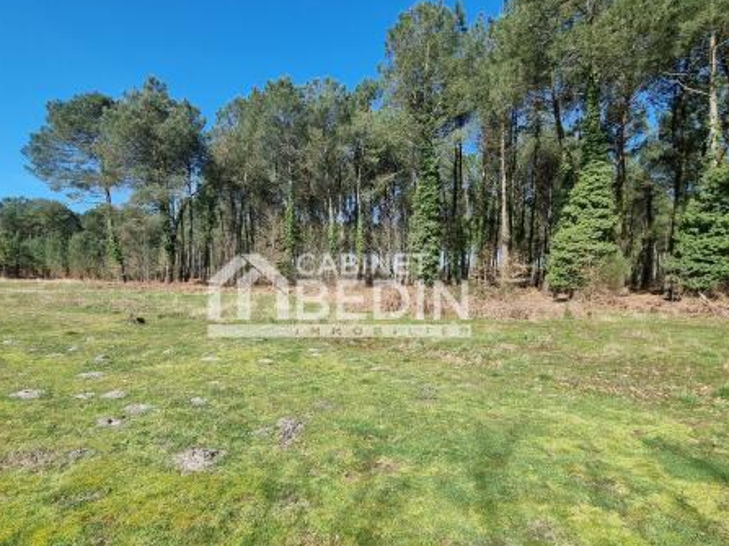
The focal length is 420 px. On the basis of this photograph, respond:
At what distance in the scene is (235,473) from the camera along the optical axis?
333cm

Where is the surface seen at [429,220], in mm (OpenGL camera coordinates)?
(3658, 2938, -24336)

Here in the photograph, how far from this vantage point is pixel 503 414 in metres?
5.05

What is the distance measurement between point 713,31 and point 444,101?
11.8 m

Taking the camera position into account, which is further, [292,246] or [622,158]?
[292,246]

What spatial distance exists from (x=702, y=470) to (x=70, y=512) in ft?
16.6

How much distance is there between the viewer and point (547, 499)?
3188 mm

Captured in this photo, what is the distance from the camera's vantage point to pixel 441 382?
6.47 metres

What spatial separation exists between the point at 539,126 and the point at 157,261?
3532 cm

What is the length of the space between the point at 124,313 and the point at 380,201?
2253 centimetres

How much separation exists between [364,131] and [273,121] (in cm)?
725

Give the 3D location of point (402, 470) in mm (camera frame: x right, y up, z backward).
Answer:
(318, -1721, -3562)

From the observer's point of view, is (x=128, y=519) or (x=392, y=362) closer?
(x=128, y=519)

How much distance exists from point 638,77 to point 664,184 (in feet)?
38.2

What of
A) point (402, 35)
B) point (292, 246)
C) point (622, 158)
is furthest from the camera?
point (292, 246)

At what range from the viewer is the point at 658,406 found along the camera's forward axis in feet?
18.3

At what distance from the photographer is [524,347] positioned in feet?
30.4

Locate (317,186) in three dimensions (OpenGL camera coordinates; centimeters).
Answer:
(-393, 694, -3400)

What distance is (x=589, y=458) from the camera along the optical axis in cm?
392

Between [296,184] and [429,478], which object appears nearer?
[429,478]

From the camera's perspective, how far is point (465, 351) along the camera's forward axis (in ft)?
29.2

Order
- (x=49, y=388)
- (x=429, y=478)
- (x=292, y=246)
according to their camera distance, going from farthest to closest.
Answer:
(x=292, y=246)
(x=49, y=388)
(x=429, y=478)

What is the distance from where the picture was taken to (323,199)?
35.2 meters
